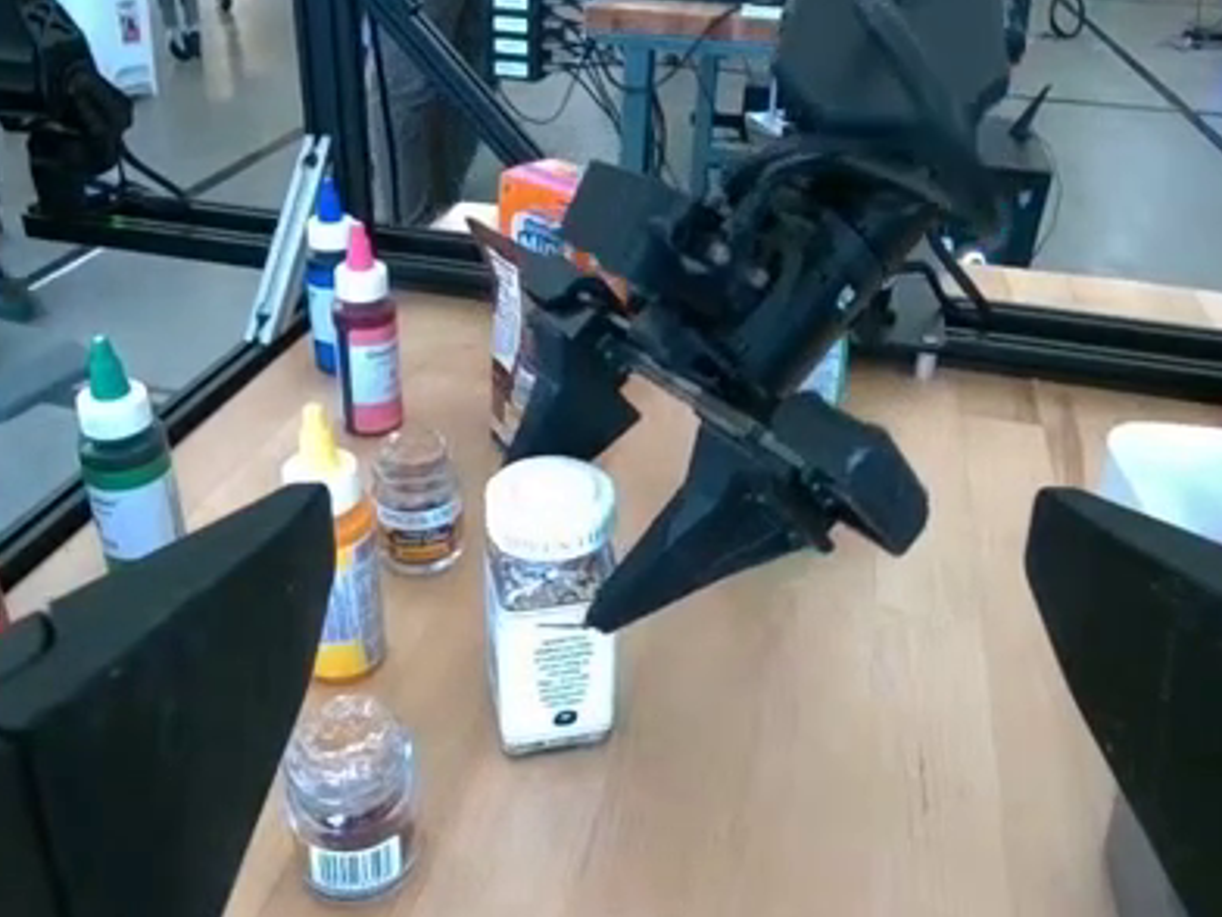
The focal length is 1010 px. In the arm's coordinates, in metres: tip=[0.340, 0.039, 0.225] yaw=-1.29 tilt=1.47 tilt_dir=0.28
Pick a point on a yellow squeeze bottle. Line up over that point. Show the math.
Yellow squeeze bottle: at (363, 640)
Going straight down, the gripper lands: below the picture
Error right in the picture ≈ -0.099 m
Error up in the picture ≈ 0.219 m
Picture right, in the arm's axes = (cos(yaw), sin(yaw)) = (cos(-1.29), sin(-1.29)) = (0.277, -0.961)
Picture up, in the arm's axes = (-sin(yaw), cos(yaw)) = (0.961, 0.277)
Move = error right × picture right + error up × picture up = -0.099 × (0.277, -0.961) + 0.219 × (0.961, 0.277) = (0.183, 0.156) m
New position = tip + move = (0.340, 0.039) + (0.183, 0.156) = (0.523, 0.195) m
Distance to move = √(0.183² + 0.156²) = 0.240 m
Lined up before the move (within 0.02 m)? 0.240 ≥ 0.02, so no
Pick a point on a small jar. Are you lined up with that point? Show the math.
Small jar: at (347, 756)
Going straight down, the gripper lands: below the picture
Error right in the picture ≈ -0.083 m
Error up in the picture ≈ 0.131 m
Picture right, in the arm's axes = (cos(yaw), sin(yaw)) = (cos(-1.29), sin(-1.29)) = (0.277, -0.961)
Picture up, in the arm's axes = (-sin(yaw), cos(yaw)) = (0.961, 0.277)
Move = error right × picture right + error up × picture up = -0.083 × (0.277, -0.961) + 0.131 × (0.961, 0.277) = (0.103, 0.116) m
New position = tip + move = (0.340, 0.039) + (0.103, 0.116) = (0.443, 0.155) m
Distance to move = √(0.103² + 0.116²) = 0.155 m
Lined up (within 0.02 m)? 0.155 ≥ 0.02, so no
